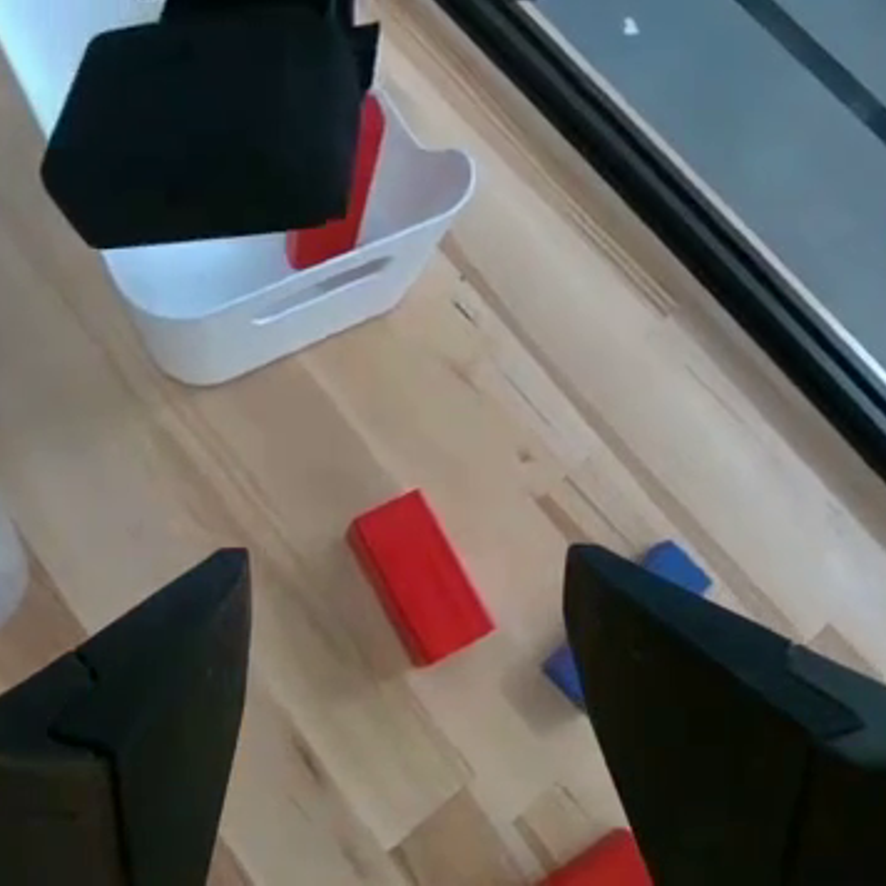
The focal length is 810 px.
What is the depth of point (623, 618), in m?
0.09
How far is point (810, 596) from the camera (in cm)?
34.6
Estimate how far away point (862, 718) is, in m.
0.06
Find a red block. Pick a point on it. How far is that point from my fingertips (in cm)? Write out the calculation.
Where the fingertips would meet: pixel (421, 578), depth: about 10.9 cm
Red block: pixel (419, 581), depth: about 30.0 cm
Forward = object depth - fingertip depth = 30.0 - 10.9 = 19.1 cm
Right of the fingertips: about 1.8 cm
Down from the fingertips: about 3.3 cm
Distance = sqrt(forward^2 + right^2 + down^2) = sqrt(19.1^2 + 1.8^2 + 3.3^2) = 19.5 cm
